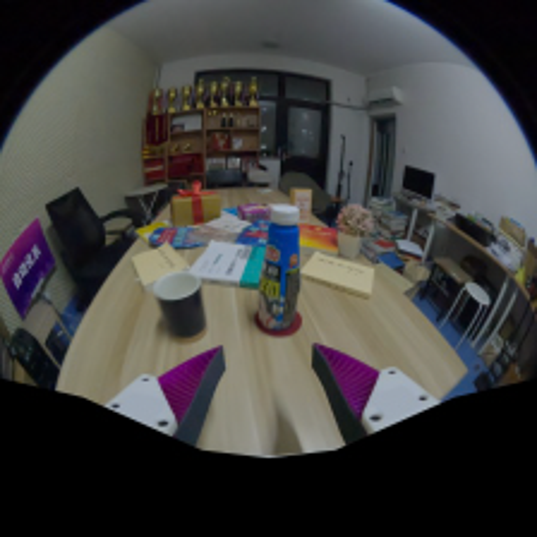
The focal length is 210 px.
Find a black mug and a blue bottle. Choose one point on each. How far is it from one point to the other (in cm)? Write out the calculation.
Black mug: pixel (180, 298), depth ≈ 28.7 cm
Blue bottle: pixel (281, 274), depth ≈ 32.4 cm
Difference across the image ≈ 15.3 cm
Depth difference = 32.4 − 28.7 = 3.7 cm
Straight-line distance = √(difference across the image² + depth difference²) = √(15.3² + 3.7²) = 15.7 cm
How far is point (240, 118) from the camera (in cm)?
256.0
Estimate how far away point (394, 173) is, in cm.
259.1
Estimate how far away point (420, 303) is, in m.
1.592
